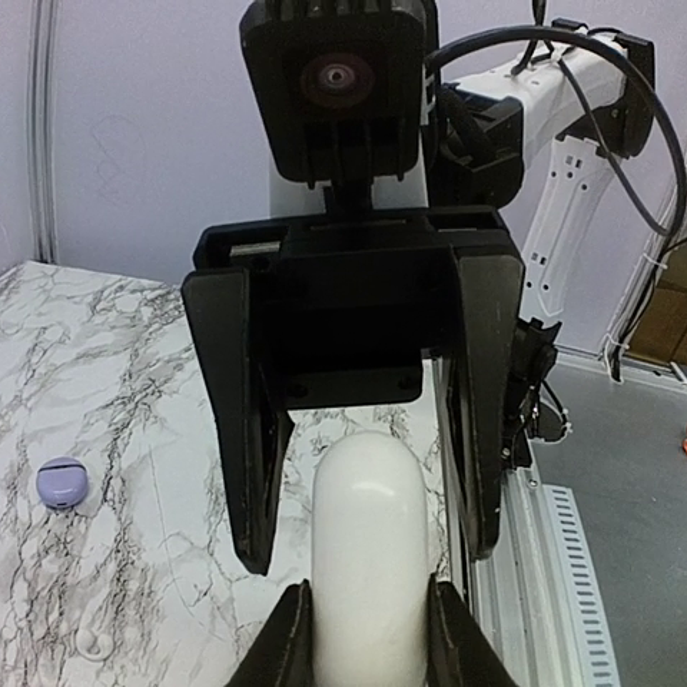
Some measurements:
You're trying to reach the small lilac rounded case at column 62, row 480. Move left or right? Left, as far as I can tell.
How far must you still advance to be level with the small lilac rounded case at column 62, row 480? 212 millimetres ahead.
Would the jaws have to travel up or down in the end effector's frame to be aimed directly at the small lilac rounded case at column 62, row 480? Go down.
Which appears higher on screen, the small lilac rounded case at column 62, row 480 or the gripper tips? In the photo, the small lilac rounded case at column 62, row 480 appears higher than the gripper tips.
